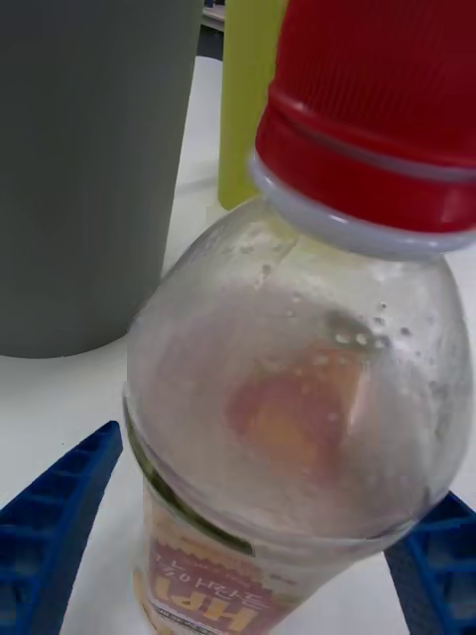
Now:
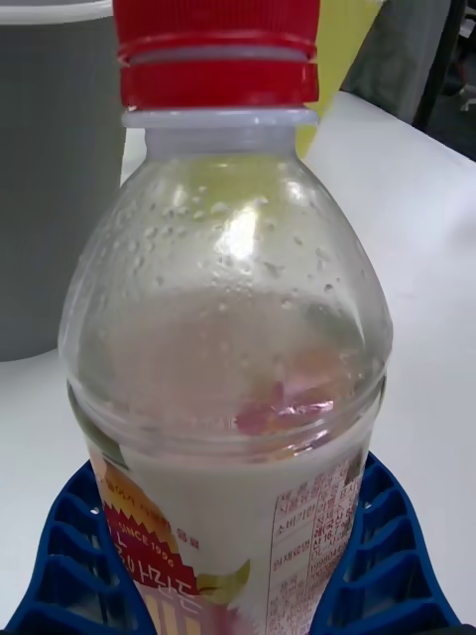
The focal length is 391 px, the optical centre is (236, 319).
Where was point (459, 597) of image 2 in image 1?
out of view
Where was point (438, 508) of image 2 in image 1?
out of view
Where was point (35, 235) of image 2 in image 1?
[81, 178]
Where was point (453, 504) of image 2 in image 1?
out of view
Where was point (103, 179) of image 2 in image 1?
[163, 125]
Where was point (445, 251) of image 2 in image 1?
out of view
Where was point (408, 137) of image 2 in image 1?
out of view
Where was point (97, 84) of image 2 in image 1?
out of view
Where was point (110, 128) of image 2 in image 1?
[175, 53]
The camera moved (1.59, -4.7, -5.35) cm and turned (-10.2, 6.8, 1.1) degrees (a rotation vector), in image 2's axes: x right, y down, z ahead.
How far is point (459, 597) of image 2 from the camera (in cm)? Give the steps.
In image 1: out of view, so can't triangulate
Depth: about 26.1 cm
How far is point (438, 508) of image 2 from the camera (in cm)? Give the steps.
In image 1: out of view, so can't triangulate
Depth: about 29.5 cm
